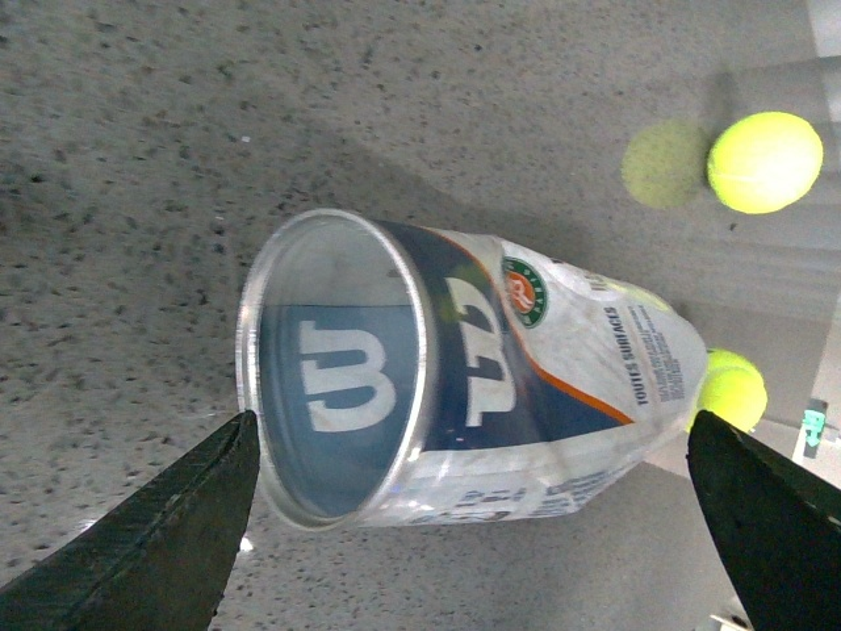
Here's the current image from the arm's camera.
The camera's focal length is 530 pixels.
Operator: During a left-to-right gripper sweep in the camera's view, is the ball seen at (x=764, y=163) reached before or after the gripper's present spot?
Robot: After.
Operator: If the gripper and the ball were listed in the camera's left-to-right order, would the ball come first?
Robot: No.
